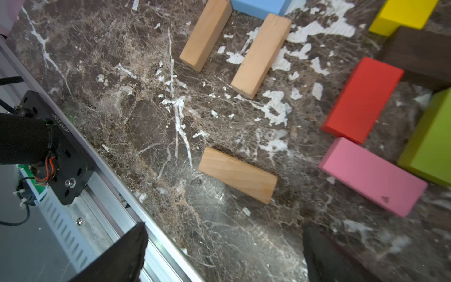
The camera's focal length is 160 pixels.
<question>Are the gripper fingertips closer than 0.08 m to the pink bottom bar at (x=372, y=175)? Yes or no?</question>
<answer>No.</answer>
